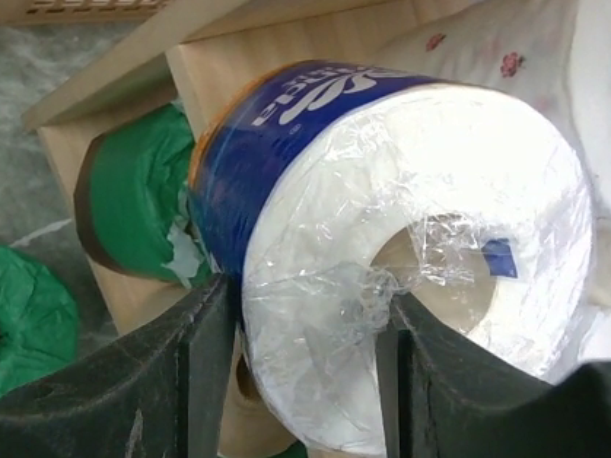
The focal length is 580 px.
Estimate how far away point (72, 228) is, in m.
0.462
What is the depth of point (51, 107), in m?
0.357
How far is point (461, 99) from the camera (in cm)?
13.2
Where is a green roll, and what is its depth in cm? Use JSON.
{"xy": [130, 197], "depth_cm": 32.2}
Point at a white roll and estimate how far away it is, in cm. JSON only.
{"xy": [581, 44], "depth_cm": 20.0}
